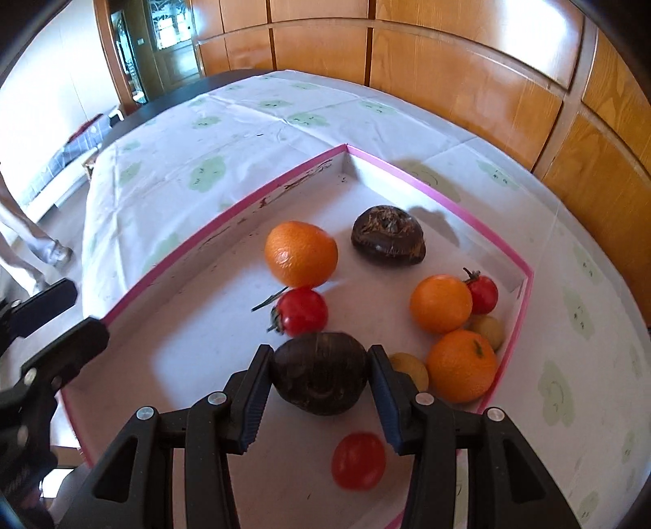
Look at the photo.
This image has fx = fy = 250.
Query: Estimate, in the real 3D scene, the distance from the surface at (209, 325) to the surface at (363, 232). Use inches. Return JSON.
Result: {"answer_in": 4.4}
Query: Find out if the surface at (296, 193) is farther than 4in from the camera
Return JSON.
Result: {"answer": true}
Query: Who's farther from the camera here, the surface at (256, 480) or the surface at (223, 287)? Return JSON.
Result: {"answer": "surface at (223, 287)"}
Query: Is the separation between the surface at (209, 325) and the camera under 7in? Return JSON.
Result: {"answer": true}
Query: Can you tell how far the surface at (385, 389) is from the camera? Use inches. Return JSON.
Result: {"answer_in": 3.4}
